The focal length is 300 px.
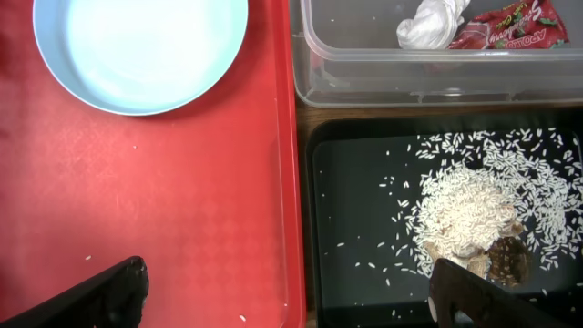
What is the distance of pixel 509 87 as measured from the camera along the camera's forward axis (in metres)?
0.246

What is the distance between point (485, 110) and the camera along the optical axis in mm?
266

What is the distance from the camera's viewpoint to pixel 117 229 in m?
0.255

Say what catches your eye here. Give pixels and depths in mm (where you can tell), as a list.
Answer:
- tissue [428, 28]: 242 mm
- red tray [183, 210]: 258 mm
- plate [141, 46]: 272 mm
- clear tub [364, 87]
- black tray [351, 183]: 263 mm

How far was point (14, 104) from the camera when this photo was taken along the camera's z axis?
265mm

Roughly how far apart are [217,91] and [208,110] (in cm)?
2.0

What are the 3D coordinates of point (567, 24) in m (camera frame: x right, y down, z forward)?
(0.267, -0.133, 0.282)

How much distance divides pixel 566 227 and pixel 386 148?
0.176 meters

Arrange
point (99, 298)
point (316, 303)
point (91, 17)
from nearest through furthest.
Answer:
point (99, 298) < point (316, 303) < point (91, 17)

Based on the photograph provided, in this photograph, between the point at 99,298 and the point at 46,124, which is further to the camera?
the point at 46,124

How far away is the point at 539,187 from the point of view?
26.7cm

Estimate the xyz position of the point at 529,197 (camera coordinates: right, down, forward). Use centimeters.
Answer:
(21.8, 3.1, 26.5)

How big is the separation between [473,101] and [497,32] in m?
0.071

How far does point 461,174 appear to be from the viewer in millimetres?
265

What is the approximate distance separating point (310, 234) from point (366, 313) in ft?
0.273

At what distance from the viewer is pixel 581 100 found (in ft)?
0.888

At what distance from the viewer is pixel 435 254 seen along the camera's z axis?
255 millimetres

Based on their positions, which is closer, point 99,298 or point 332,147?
point 99,298
